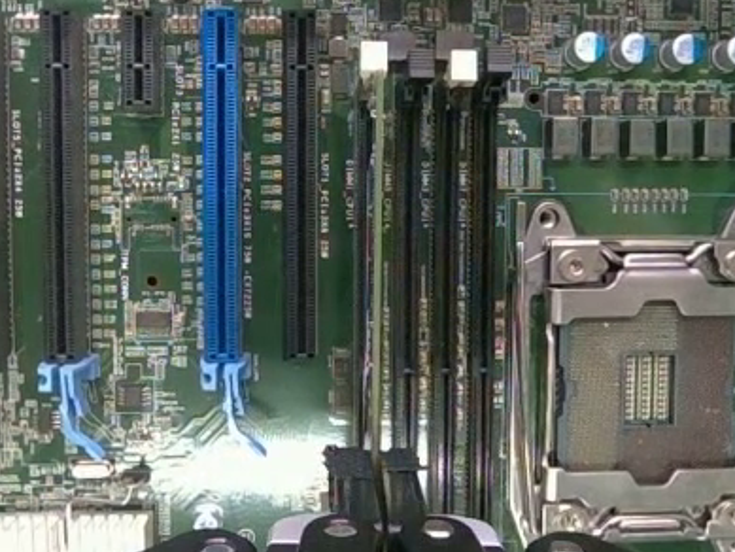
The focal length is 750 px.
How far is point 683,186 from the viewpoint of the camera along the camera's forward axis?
208mm

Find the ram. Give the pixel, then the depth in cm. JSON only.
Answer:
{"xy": [380, 269], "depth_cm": 20.1}

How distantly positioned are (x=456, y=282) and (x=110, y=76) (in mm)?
108

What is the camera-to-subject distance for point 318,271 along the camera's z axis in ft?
0.66

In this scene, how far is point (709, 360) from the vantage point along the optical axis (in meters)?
0.21

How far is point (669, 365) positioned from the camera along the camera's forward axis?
210mm

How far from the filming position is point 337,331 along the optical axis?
0.671 feet

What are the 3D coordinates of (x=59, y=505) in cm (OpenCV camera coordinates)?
(-8.4, 6.3, 20.3)

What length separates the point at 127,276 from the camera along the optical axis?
19.9 cm

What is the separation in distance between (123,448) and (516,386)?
109 millimetres

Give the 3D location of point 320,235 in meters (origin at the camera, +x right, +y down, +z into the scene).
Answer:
(-0.013, -0.011, 0.201)

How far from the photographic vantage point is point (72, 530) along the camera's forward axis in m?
0.20

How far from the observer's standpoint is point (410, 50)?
18.0cm

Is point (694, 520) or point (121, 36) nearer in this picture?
point (121, 36)

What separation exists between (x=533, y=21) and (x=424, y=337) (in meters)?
0.09

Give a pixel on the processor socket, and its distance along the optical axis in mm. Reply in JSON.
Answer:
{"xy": [656, 373], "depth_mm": 210}

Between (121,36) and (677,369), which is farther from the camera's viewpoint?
(677,369)

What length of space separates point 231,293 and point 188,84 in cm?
5.7
